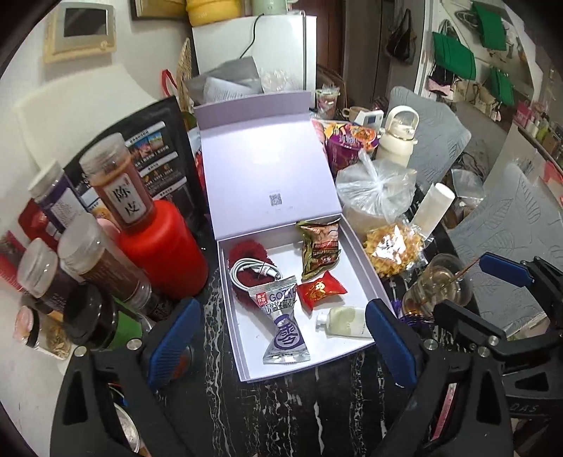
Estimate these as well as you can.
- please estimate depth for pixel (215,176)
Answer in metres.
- It's about 0.355 m away.
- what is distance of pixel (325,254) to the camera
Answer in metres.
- The camera is 0.348 m from pixel (325,254).
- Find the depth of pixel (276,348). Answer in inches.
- Around 10.4 in.
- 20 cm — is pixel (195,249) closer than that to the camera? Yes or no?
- no
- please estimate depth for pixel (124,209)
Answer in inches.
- 7.9 in from the camera.
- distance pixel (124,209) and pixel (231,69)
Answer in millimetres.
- 422 mm or so.
